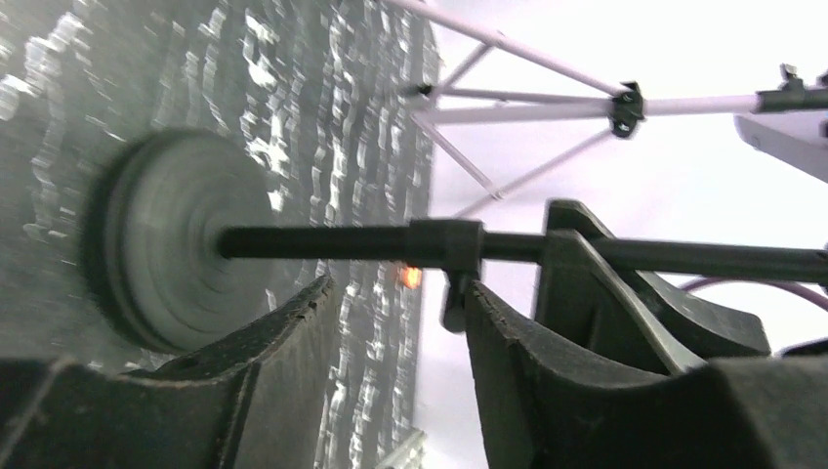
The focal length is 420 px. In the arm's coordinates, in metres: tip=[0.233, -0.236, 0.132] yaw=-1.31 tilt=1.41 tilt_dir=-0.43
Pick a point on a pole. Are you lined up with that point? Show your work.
Pole: pixel (343, 243)
Spot straight below the gripper: (149, 279)
Offset right in the picture ≈ 0.029 m
Offset up in the picture ≈ 0.015 m
Picture right, in the arm's axes = (cos(yaw), sin(yaw)) = (cos(-1.31), sin(-1.31)) = (0.258, -0.966)
Picture up, in the arm's axes = (-sin(yaw), cos(yaw)) = (0.966, 0.258)
Move = offset right × picture right + offset up × picture up = 0.029 × (0.258, -0.966) + 0.015 × (0.966, 0.258) = (0.022, -0.024) m
Target = tip + move = (0.233, -0.236) + (0.022, -0.024) = (0.255, -0.260) m
Distance to move = √(0.022² + (-0.024)²) = 0.033 m
Lined up (within 0.02 m)? 0.033 ≥ 0.02, so no
